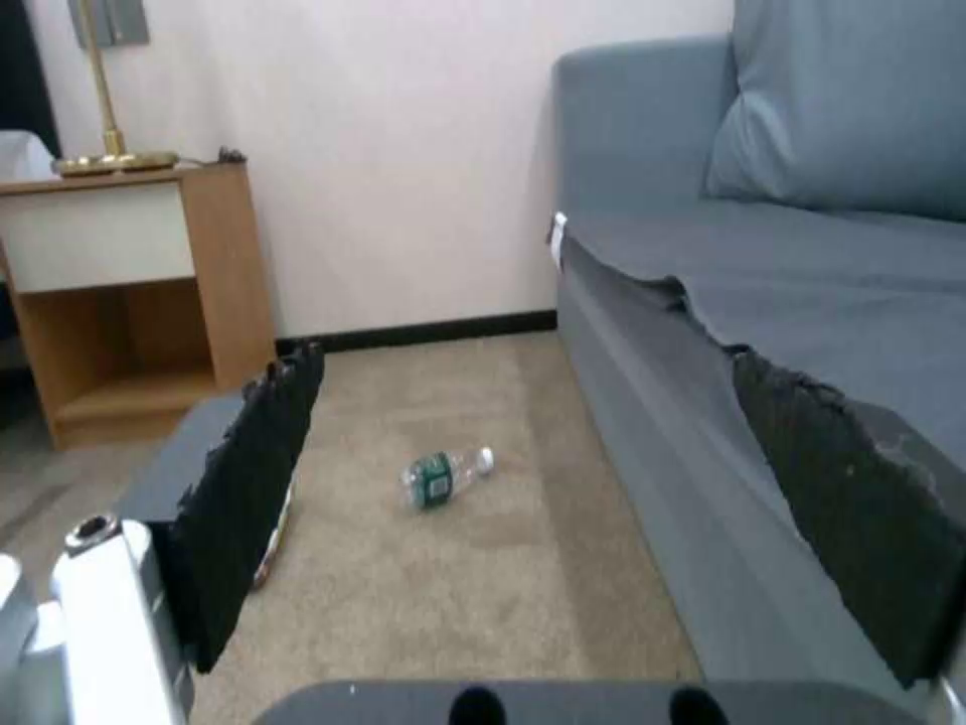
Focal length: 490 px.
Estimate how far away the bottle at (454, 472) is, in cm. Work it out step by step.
Actual span: about 16.9 cm
Edges: (407, 491), (493, 458)
Span in pixels = sqrt((493 - 407)^2 + (491 - 458)^2) = 92 px
Depth = focal length * actual span / span in pixels = 490 * 16.9 / 92 = 90.0 cm
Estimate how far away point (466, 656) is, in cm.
60.8
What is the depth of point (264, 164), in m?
1.352
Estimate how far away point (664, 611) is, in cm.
64.1
